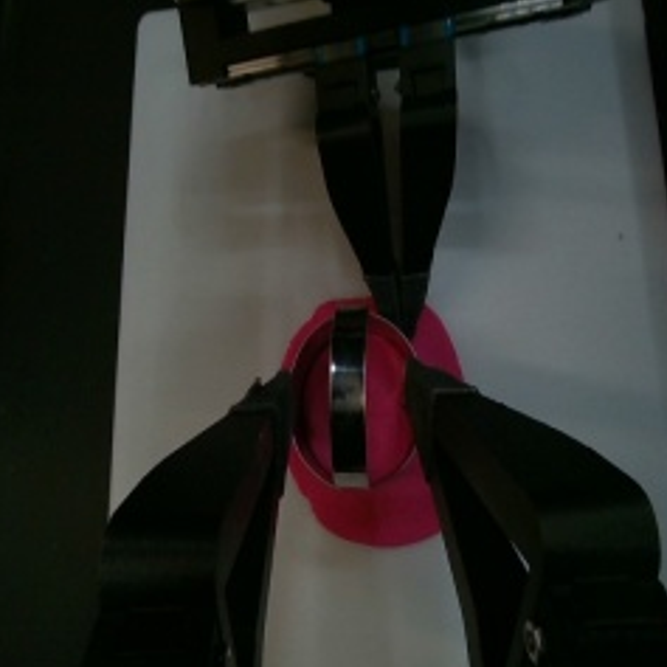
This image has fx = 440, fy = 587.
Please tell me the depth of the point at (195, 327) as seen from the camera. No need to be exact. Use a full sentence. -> From the look of it, the point at (195, 327) is 0.22 meters from the camera.
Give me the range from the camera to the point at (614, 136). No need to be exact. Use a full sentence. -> Relative to the camera, the point at (614, 136) sits at a depth of 0.21 meters.
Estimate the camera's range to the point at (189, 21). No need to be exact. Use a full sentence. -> In camera coordinates, the point at (189, 21) has a depth of 0.15 meters.
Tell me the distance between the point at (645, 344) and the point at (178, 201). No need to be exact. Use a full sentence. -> In the real scene, the point at (645, 344) and the point at (178, 201) are separated by 0.23 meters, point to point.
